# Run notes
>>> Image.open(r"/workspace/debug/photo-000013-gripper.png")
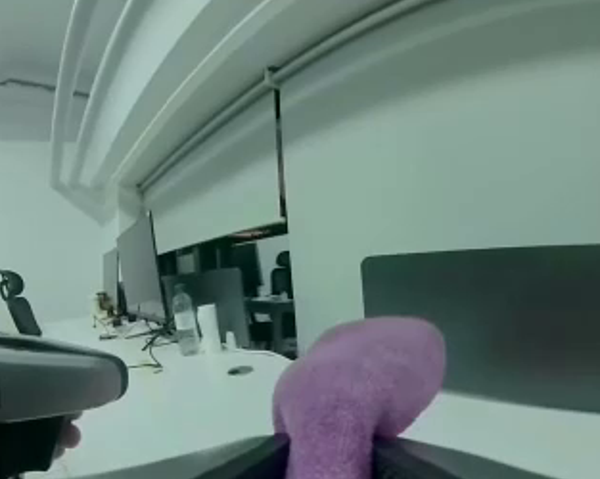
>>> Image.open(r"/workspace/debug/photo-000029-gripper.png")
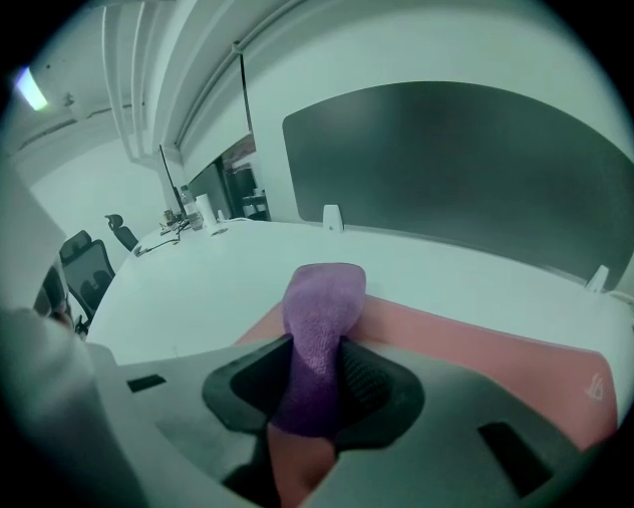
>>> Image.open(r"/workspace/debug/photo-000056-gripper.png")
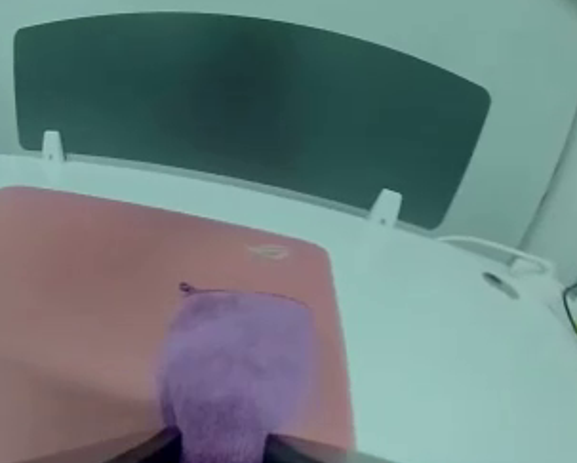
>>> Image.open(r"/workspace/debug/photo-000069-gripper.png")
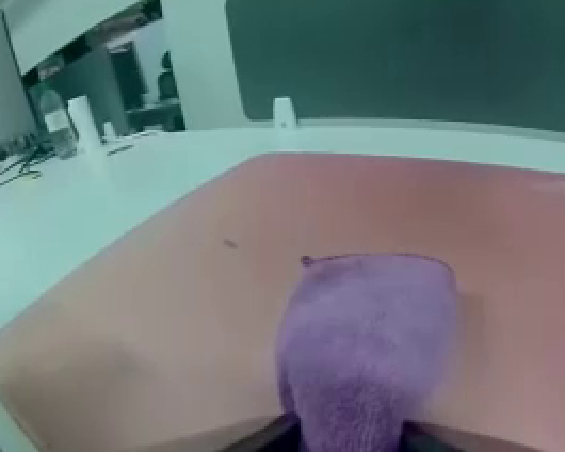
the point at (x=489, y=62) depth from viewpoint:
37.1 cm.
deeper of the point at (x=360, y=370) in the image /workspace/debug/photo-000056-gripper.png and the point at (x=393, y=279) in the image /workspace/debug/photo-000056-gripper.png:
The point at (x=393, y=279) in the image /workspace/debug/photo-000056-gripper.png.
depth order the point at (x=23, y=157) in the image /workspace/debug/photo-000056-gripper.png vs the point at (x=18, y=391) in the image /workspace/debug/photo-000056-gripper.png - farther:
The point at (x=23, y=157) in the image /workspace/debug/photo-000056-gripper.png.
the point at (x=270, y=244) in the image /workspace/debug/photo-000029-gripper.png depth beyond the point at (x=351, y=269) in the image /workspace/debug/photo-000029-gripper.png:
17.9 cm.
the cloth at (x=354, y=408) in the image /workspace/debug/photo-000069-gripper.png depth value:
9.0 cm.
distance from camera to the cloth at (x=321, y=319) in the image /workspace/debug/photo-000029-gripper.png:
10.0 cm.
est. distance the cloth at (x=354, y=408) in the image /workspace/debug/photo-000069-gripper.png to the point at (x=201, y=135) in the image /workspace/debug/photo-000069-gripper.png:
68.6 cm.
